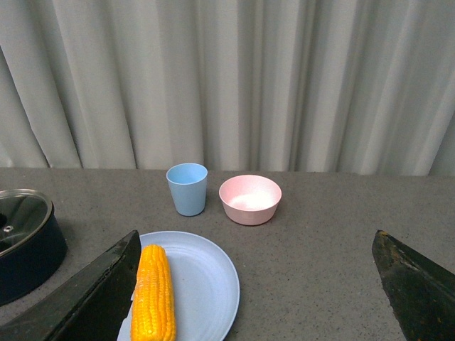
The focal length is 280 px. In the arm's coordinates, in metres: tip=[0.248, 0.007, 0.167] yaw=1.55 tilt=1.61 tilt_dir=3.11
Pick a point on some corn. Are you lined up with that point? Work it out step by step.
Corn: pixel (154, 294)
Going straight down, the gripper lands: below the picture
Gap right in the picture ≈ -0.103 m
Gap up in the picture ≈ 0.158 m
Picture right, in the arm's axes = (cos(yaw), sin(yaw)) = (cos(1.55), sin(1.55)) = (0.021, 1.000)
Picture up, in the arm's axes = (-sin(yaw), cos(yaw)) = (-1.000, 0.021)
Move = gap right × picture right + gap up × picture up = -0.103 × (0.021, 1.000) + 0.158 × (-1.000, 0.021) = (-0.160, -0.100) m
New position = tip + move = (0.248, 0.007) + (-0.160, -0.100) = (0.088, -0.093) m
Distance to move = √((-0.160)² + (-0.100)²) = 0.189 m
Lined up (within 0.02 m)? 0.189 ≥ 0.02, so no
